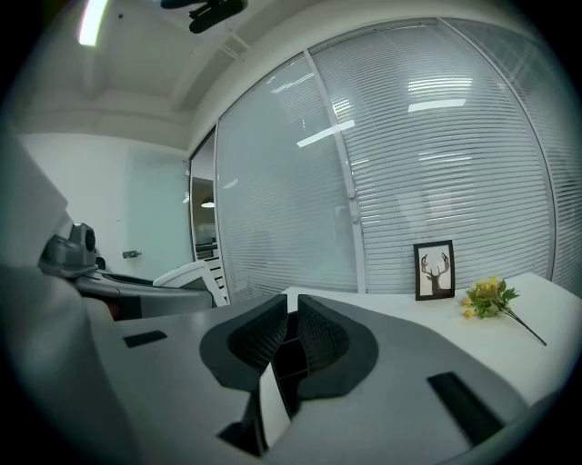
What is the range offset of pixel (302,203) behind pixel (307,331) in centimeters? 61.4
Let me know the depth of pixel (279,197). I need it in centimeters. 78.1
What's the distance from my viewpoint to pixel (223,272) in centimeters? 118.5
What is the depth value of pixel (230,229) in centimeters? 108.8
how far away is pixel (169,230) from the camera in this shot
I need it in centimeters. 157.8
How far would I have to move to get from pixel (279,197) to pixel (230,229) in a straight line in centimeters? 56.6
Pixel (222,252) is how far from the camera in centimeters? 119.0
